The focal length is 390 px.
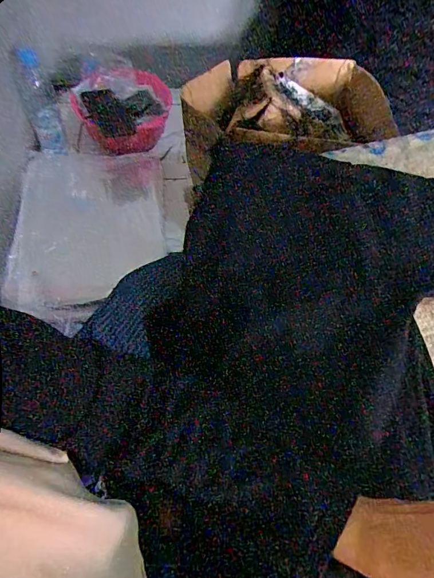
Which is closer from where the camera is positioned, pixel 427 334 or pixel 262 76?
pixel 427 334

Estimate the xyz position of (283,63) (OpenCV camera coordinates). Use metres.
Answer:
(0.119, -0.401, 0.685)

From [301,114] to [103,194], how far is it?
0.474 metres

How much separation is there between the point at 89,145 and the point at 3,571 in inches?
31.22

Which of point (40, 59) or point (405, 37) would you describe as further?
point (40, 59)

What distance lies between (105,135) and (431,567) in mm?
853

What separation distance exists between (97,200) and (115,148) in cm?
13.4

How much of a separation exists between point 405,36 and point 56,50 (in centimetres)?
59.8

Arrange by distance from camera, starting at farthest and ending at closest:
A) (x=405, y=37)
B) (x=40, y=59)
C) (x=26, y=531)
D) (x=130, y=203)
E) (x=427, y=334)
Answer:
(x=130, y=203) > (x=40, y=59) > (x=405, y=37) > (x=427, y=334) > (x=26, y=531)

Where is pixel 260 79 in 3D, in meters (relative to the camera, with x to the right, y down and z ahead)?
(0.071, -0.346, 0.636)

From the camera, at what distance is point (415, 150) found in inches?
20.20

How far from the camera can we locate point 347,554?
29.0 centimetres

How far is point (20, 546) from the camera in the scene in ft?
0.849

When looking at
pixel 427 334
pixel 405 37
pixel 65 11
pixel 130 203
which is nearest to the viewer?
pixel 427 334

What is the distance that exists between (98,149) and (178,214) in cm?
22.4

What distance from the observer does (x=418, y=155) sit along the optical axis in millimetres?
510

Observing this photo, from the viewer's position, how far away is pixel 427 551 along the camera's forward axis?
26.8 centimetres

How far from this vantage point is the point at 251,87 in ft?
2.142

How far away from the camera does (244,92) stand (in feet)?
2.230

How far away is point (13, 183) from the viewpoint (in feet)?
2.660

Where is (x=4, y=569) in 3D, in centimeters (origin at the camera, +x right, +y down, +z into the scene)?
(-13.3, 17.6, 24.1)

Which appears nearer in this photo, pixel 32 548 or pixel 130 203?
pixel 32 548

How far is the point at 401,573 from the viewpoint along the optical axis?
0.896ft
